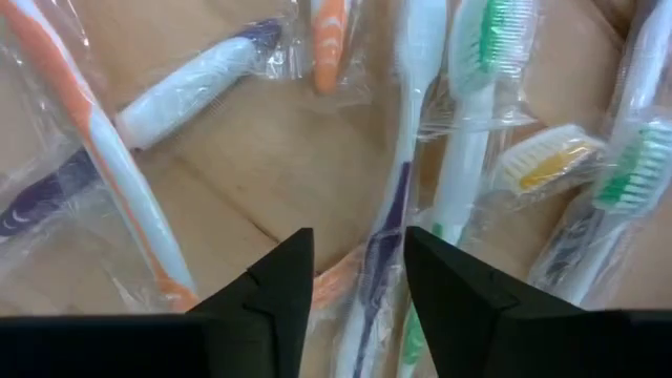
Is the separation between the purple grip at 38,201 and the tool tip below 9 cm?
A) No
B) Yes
A
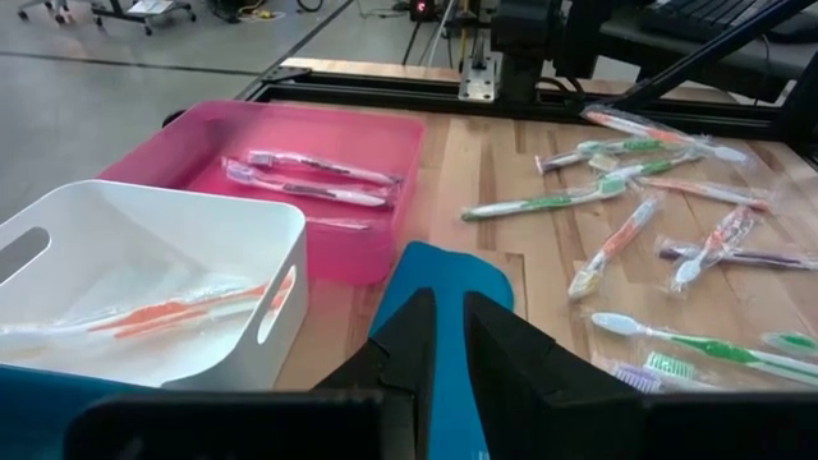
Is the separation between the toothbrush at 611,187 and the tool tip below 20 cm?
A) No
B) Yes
A
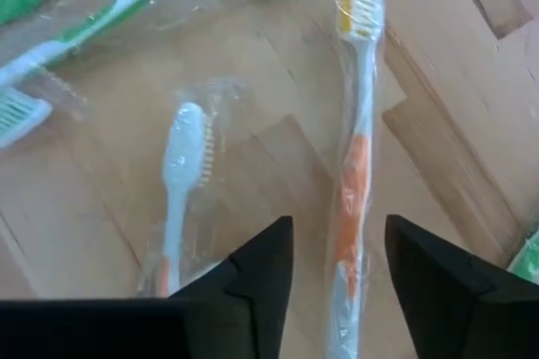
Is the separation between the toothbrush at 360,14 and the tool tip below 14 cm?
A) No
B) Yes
B
